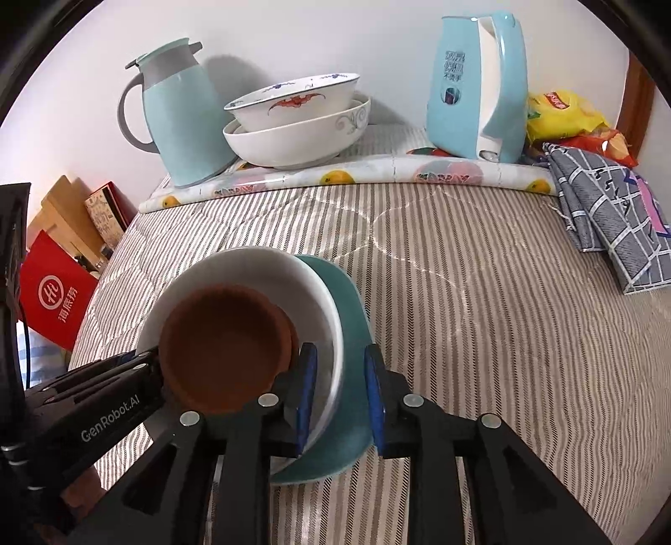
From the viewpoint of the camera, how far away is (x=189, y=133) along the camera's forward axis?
10.84 inches

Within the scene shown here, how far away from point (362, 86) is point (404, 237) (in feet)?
0.983

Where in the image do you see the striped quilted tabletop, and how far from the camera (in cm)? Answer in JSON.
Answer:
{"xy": [482, 315], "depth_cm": 17.7}

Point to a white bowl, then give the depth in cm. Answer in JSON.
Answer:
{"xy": [302, 289], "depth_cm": 13.6}

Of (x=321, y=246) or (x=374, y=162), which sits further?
(x=374, y=162)

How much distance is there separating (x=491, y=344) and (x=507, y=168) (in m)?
0.207

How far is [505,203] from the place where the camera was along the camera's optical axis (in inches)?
9.35

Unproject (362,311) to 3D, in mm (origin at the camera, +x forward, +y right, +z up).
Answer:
(144, 12, -14)

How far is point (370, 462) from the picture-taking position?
13.4 cm

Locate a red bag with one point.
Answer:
[55,298]

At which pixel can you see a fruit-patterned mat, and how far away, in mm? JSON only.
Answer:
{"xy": [378, 176], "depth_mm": 261}

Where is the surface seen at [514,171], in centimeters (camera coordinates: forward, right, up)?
(22.7, 20.1, 13.3)

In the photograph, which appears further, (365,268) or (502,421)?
(365,268)

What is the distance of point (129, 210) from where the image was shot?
54.9cm

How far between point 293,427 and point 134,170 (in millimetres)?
709

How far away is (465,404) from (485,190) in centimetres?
23.3

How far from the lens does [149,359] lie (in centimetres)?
10.6

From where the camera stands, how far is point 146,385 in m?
0.091

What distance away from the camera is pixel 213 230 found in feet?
0.894

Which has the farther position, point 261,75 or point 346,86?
point 261,75

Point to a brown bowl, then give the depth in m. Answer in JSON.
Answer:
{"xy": [224, 344], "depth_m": 0.133}

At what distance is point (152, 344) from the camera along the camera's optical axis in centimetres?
12.1

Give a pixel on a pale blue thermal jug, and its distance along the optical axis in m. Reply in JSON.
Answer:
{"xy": [180, 113], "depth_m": 0.248}
